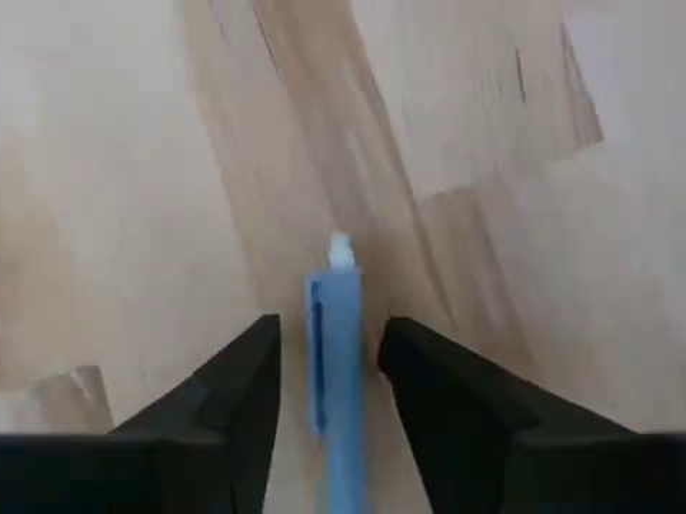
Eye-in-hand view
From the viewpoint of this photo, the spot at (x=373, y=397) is 4 inches away.
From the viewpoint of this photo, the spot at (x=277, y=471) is 4 inches away.
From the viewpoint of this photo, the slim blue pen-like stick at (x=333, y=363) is 4 inches away.
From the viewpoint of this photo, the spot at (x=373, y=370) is 4 inches away.
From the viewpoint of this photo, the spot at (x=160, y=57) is 4 inches away.
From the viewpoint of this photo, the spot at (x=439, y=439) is 3 inches away.
